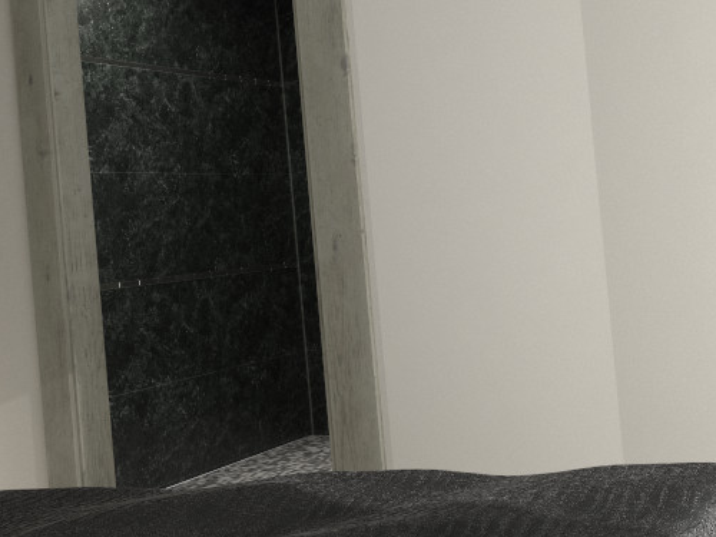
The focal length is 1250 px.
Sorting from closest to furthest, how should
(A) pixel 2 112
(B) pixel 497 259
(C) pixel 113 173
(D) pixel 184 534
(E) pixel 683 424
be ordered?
(D) pixel 184 534 < (E) pixel 683 424 < (B) pixel 497 259 < (A) pixel 2 112 < (C) pixel 113 173

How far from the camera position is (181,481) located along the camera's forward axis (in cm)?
705

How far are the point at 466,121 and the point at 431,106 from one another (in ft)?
0.40

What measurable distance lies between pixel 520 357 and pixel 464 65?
89cm

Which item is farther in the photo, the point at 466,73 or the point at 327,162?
the point at 327,162

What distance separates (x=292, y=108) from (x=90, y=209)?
3.27 metres

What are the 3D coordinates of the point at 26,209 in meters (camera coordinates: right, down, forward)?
(-1.15, -0.22, 4.91)

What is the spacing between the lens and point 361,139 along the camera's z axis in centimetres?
397

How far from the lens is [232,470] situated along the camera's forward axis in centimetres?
723

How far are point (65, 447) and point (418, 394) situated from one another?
1.53m

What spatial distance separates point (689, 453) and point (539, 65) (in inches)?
47.7

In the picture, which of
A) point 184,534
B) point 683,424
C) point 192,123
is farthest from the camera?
point 192,123

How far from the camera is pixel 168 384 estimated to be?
7.00 metres

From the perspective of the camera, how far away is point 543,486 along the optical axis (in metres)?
1.82

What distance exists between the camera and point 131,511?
1.99 m

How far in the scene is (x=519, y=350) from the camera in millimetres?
3755

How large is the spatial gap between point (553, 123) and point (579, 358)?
70 cm

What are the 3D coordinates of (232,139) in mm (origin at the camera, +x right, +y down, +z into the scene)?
(-704, -755, 7629)

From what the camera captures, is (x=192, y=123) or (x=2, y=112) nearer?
(x=2, y=112)

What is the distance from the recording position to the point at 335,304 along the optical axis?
13.3 feet

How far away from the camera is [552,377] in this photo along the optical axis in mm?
3711

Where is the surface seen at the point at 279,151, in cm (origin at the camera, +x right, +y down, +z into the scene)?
(-47, -73, 806)

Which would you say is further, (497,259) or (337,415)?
(337,415)
